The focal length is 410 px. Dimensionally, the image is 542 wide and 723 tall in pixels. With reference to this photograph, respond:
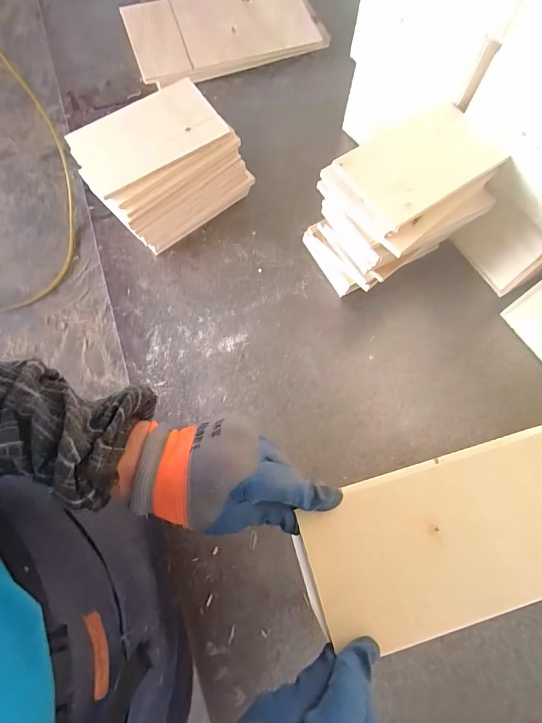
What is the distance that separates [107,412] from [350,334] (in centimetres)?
38.1

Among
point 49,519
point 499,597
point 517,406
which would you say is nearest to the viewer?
point 499,597

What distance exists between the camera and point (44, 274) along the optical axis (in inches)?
57.40

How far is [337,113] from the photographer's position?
729 millimetres

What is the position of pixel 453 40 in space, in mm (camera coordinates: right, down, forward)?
(275, -484, 617)

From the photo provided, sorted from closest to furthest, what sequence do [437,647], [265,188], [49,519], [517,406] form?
[49,519], [437,647], [517,406], [265,188]

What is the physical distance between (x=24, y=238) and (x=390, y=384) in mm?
1532

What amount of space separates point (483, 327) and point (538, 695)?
0.457m

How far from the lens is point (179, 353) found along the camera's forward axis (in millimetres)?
591

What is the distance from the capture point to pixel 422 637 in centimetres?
30.3

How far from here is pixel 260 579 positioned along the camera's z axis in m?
0.506

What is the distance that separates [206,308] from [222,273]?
64mm

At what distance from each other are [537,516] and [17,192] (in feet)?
6.294

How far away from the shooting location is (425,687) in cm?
46.2

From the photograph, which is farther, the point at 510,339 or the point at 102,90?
the point at 102,90

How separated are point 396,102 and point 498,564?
0.711 m

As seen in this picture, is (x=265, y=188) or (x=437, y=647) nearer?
(x=437, y=647)

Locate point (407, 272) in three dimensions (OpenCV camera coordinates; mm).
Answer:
(214, -139, 640)

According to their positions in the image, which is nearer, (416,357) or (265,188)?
(416,357)

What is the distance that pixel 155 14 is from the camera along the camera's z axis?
768 mm

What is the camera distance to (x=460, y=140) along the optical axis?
0.504m

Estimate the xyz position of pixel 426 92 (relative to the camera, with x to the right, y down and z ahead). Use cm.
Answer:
(26.1, -45.0, 68.4)

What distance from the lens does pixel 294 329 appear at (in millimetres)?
606
